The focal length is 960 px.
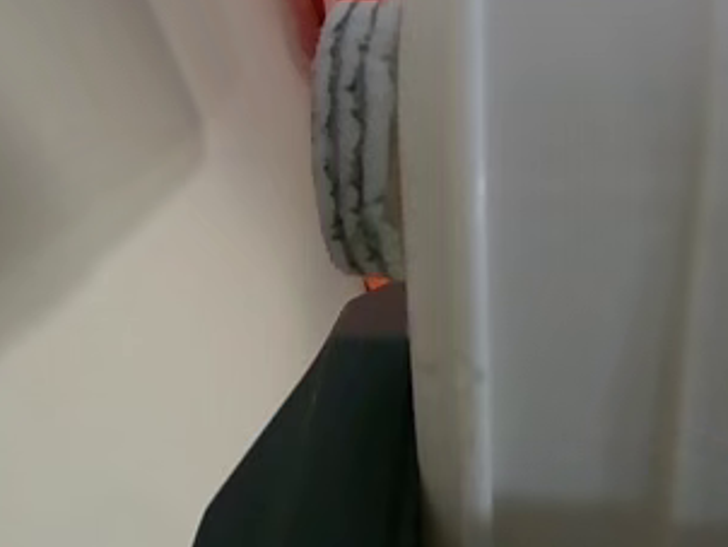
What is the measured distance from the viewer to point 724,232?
0.178 feet

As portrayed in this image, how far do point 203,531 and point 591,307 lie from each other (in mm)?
27

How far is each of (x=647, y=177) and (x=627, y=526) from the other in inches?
0.85

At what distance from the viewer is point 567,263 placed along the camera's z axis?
0.06m

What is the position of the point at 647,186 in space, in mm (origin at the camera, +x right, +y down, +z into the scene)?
(17, -5, 55)

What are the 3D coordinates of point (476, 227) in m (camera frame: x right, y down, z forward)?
(0.007, -0.003, 0.056)

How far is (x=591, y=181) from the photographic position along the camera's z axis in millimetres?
56

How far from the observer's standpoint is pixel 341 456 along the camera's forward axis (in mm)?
62

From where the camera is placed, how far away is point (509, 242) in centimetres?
5.7

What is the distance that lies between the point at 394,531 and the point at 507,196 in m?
0.02

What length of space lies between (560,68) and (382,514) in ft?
0.09

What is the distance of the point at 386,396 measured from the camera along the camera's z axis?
0.217 feet

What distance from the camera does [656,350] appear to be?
56 mm

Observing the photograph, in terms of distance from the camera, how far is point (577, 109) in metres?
0.06

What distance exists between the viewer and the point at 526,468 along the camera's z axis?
0.190 feet

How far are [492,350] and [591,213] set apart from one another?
1.0cm

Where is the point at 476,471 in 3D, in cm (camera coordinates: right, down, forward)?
(0.7, 1.2, 5.9)
